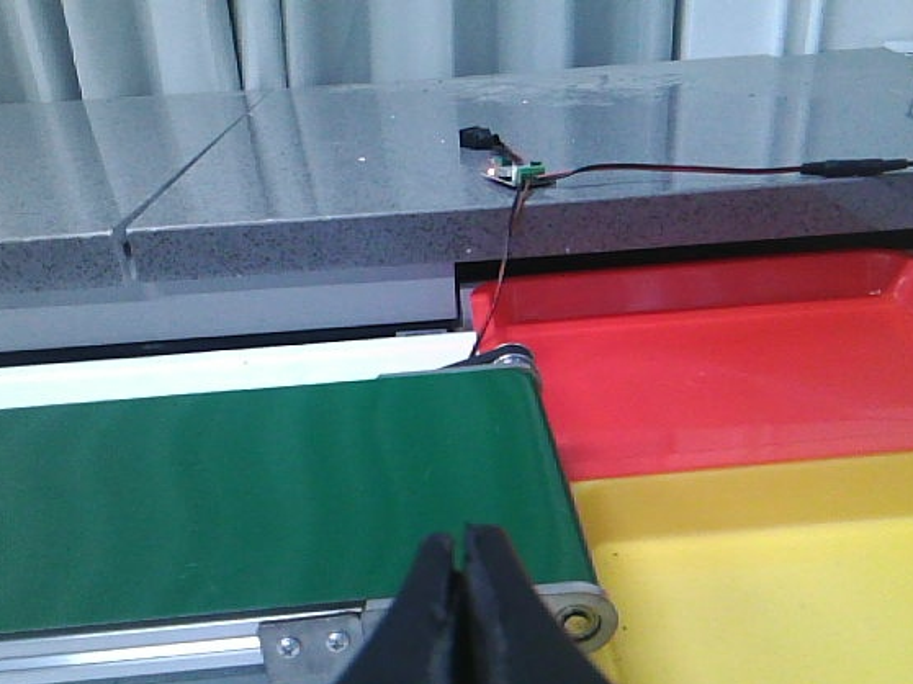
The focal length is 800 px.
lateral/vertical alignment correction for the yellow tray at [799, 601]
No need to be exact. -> right: 14 cm, then down: 14 cm
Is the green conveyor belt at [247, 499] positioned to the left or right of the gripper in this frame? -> left
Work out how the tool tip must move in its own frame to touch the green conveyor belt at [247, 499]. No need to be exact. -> left: 8 cm, then down: 8 cm, then forward: 18 cm
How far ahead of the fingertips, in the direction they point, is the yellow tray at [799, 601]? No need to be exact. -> 19 cm
